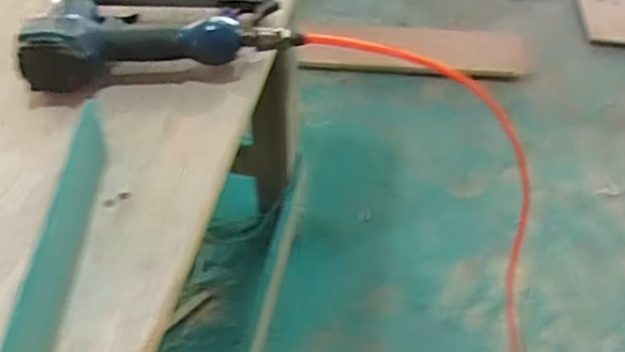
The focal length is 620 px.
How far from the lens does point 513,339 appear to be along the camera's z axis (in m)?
1.227

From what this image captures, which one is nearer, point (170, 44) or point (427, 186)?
point (170, 44)

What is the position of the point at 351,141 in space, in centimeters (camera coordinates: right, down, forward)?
(10.6, -9.2, 164.9)

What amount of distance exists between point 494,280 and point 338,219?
0.399m

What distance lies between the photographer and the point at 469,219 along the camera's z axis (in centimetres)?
155.9

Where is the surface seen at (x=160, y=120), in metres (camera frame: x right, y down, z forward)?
(-0.136, -0.051, 0.560)

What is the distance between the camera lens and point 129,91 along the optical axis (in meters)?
0.586

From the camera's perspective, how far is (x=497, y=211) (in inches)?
61.73

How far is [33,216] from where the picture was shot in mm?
470

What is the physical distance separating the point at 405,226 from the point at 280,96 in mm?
474

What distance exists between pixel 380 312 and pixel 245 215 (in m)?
0.400

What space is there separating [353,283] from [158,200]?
1.000 meters

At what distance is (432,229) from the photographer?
1541mm

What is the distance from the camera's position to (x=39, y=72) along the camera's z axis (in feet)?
1.850

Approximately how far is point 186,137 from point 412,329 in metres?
0.896

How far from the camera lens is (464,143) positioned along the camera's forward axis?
1646 mm

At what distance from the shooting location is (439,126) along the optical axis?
1.687 meters

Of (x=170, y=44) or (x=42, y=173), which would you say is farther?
(x=170, y=44)

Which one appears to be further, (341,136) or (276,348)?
(341,136)

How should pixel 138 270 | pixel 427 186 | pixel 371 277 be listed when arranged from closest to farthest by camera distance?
pixel 138 270, pixel 371 277, pixel 427 186

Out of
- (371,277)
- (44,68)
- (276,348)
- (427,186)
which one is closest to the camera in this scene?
(44,68)

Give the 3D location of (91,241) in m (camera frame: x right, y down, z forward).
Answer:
(-0.161, 0.047, 0.460)

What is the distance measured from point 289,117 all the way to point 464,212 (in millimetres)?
518
